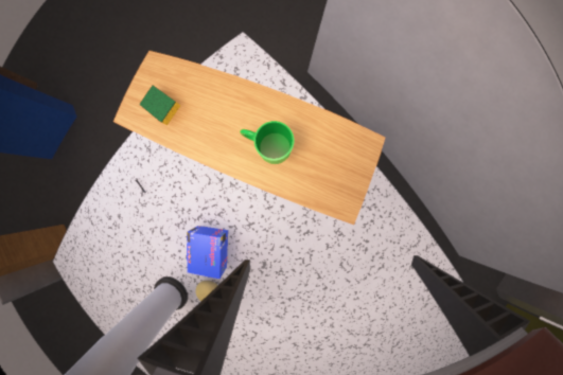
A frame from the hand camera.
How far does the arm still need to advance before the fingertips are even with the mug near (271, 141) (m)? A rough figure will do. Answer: Around 0.37 m to go.
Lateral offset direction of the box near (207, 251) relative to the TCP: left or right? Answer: For the box near (207, 251), it's left.
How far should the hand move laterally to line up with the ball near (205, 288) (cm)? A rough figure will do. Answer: That's 22 cm to the left.
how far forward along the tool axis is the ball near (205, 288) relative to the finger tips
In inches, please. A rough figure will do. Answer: 10 in ahead.
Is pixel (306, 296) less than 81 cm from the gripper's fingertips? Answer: Yes
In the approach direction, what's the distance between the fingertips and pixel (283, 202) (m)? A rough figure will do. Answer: That'd be 0.35 m.
